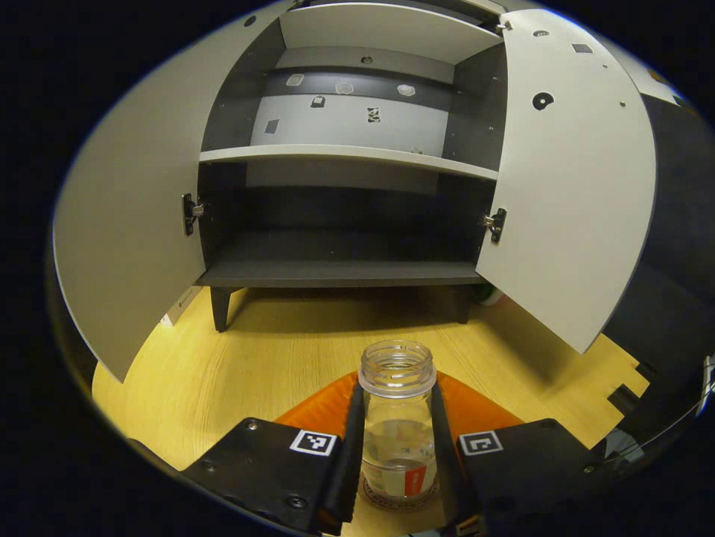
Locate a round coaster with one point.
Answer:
(400,503)

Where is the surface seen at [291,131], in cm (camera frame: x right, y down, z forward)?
(-17.3, -36.5, 46.7)

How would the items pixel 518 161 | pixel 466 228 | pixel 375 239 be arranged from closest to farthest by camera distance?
pixel 518 161 < pixel 466 228 < pixel 375 239

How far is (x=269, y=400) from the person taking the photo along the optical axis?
0.868ft

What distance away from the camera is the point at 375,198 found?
54.7 centimetres

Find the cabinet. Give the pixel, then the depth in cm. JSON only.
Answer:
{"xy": [348, 272], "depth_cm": 36.3}

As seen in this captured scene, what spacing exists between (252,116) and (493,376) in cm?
77.7

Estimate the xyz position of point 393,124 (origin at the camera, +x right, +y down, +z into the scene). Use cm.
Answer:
(7.1, -39.7, 47.9)

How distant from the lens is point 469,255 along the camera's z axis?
1.365ft

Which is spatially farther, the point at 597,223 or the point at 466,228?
the point at 466,228

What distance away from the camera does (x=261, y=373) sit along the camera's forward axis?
1.011 ft

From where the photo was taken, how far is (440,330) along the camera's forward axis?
42.3cm

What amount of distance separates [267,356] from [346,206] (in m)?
0.404

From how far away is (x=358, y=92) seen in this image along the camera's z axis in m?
0.426

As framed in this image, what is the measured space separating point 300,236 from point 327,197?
0.419 feet

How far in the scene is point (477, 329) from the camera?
423 mm

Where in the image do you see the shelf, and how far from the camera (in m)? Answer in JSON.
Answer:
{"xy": [340, 154], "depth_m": 0.266}

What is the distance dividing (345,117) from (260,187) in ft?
0.893

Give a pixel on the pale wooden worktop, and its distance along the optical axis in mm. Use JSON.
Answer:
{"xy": [273, 358], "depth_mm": 339}

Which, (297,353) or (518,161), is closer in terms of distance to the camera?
(518,161)

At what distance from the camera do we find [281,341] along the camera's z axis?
37.6cm
